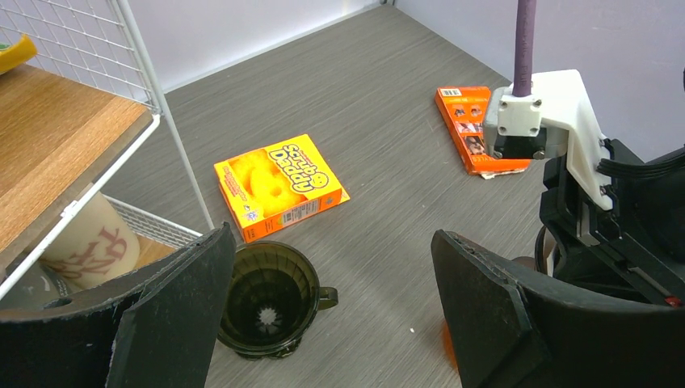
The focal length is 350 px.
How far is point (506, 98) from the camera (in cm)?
16.6
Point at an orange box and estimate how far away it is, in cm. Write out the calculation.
Position in the image: (279, 185)
Endpoints: (228, 205), (325, 163)
Span in pixels = √((325 - 228)² + (205 - 163)²) = 106 px
Real span ≈ 13.5 cm
Distance = focal length · real span / span in pixels = 350 · 13.5 / 106 = 44.6 cm
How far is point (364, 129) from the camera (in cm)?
56.8
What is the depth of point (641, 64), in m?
0.55
